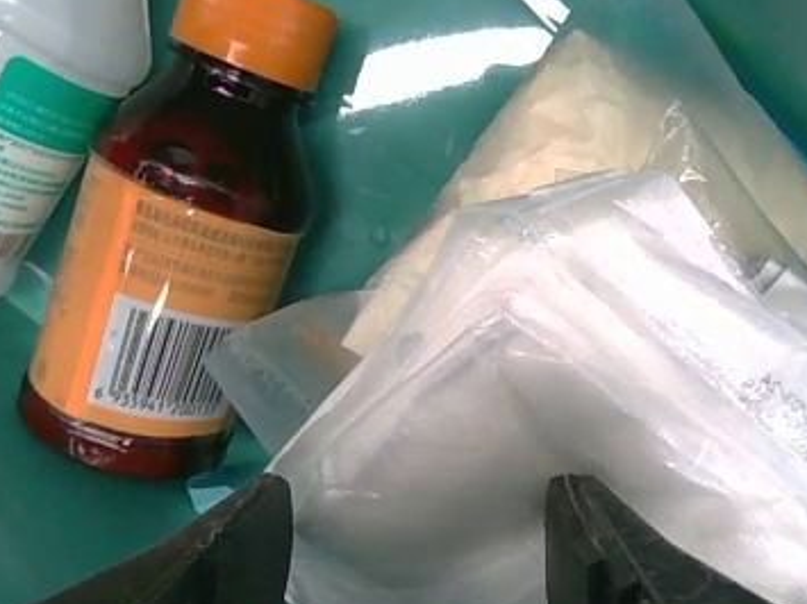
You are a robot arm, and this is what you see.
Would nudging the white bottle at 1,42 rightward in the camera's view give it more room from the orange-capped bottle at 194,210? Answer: no
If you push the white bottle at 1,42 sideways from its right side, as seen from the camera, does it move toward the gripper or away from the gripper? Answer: away from the gripper
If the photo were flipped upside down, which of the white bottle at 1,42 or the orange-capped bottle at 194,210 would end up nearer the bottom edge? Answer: the white bottle
